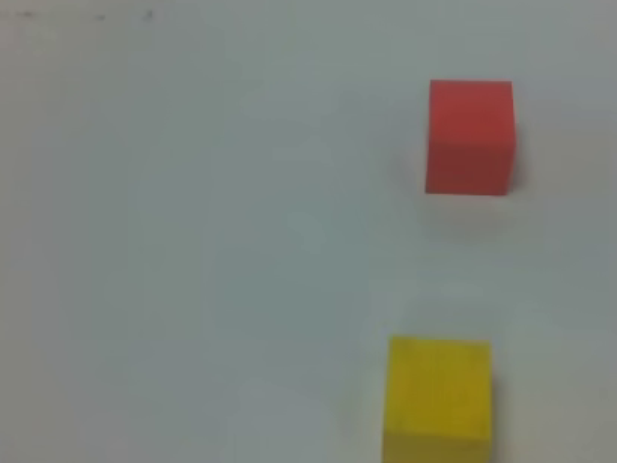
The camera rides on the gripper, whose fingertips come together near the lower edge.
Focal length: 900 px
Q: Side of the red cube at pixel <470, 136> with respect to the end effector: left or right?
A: right
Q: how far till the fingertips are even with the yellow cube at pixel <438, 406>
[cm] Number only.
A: 19.3
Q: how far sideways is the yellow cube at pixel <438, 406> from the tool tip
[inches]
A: right: 1.7
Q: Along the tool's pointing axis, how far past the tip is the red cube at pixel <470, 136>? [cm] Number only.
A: 31.2
